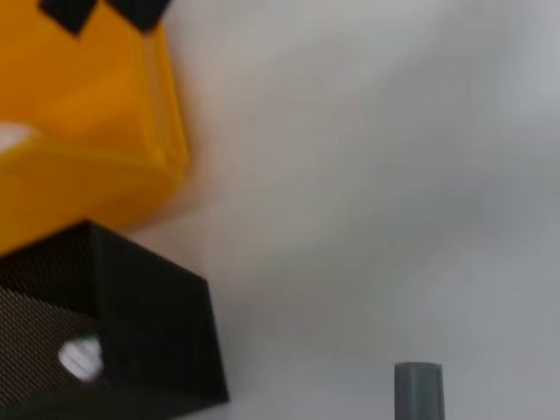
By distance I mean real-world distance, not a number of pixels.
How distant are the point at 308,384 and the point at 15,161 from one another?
0.181 m

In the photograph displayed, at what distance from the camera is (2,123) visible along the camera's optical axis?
0.458 meters

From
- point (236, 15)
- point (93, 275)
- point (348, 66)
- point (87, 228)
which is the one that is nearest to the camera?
point (87, 228)

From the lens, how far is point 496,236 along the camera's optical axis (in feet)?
1.151

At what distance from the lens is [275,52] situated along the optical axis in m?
0.443

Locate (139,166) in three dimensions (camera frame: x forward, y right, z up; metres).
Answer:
(0.366, -0.073, 0.023)

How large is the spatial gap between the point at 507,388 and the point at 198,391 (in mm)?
144

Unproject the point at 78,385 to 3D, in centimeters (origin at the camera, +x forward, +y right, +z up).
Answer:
(28.8, -8.2, -7.2)

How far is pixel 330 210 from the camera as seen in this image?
0.391 m

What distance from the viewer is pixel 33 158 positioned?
341 mm

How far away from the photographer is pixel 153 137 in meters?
0.379

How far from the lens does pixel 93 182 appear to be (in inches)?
14.89

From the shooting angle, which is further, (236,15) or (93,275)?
(236,15)

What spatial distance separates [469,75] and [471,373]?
156 millimetres

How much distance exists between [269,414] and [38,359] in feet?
0.392

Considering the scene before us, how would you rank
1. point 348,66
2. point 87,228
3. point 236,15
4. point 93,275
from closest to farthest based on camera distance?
point 87,228 < point 93,275 < point 348,66 < point 236,15

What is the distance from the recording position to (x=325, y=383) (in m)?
0.360

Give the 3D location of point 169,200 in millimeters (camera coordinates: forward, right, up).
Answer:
(437, -68, 6)

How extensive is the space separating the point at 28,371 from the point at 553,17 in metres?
0.317

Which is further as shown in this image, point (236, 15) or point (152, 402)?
point (236, 15)

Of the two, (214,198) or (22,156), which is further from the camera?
(214,198)

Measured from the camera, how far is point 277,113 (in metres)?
0.427

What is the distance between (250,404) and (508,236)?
15.5cm
